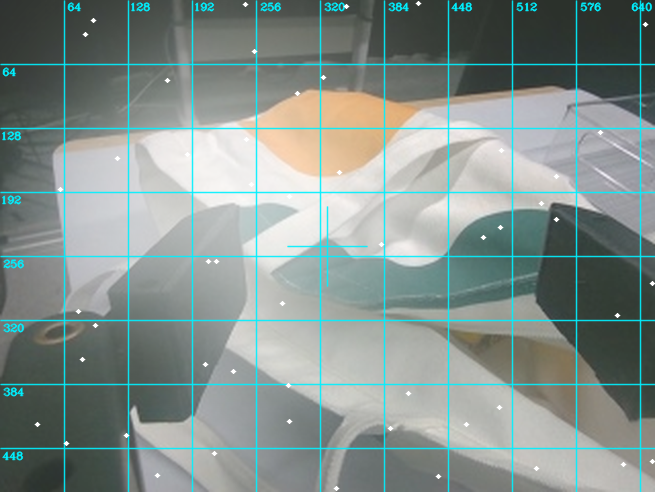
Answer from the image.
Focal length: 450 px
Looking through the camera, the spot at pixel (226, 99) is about 198.2 cm away.
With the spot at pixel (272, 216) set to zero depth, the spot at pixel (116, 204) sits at 13.5 cm.
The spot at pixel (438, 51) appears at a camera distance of 255.8 cm.
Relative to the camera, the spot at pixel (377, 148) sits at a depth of 29.8 cm.
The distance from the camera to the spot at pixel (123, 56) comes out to 194.9 cm.
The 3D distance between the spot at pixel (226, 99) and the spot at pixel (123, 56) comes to 45.1 cm.
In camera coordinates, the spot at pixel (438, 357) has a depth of 19.3 cm.
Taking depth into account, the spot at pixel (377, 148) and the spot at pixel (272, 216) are 9.4 cm apart.
